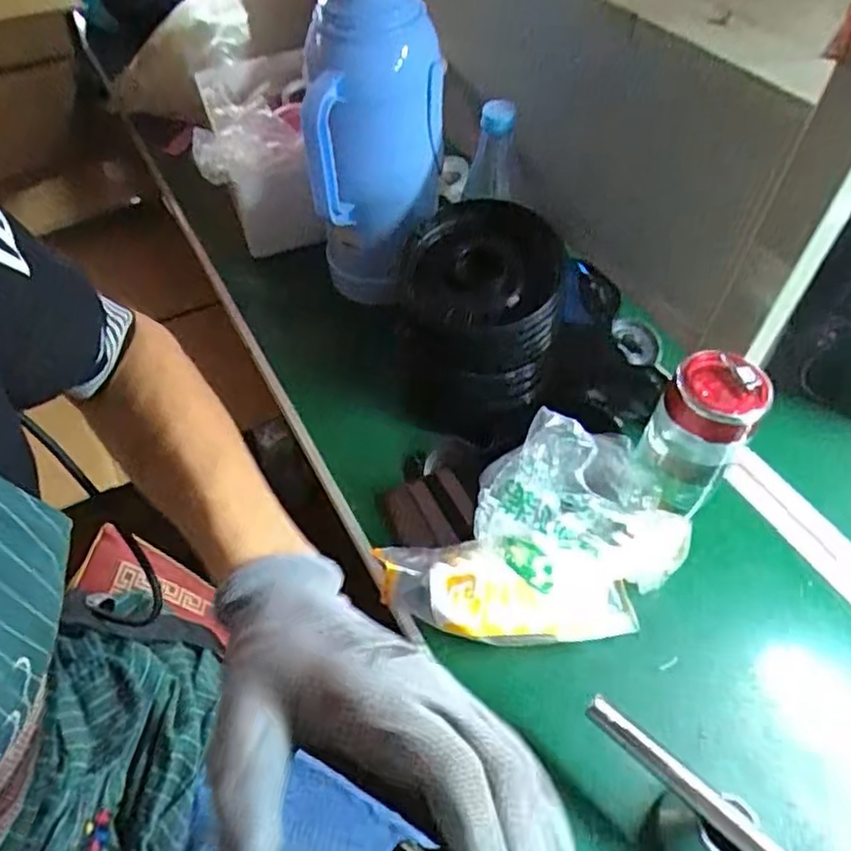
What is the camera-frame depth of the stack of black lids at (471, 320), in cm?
66.0
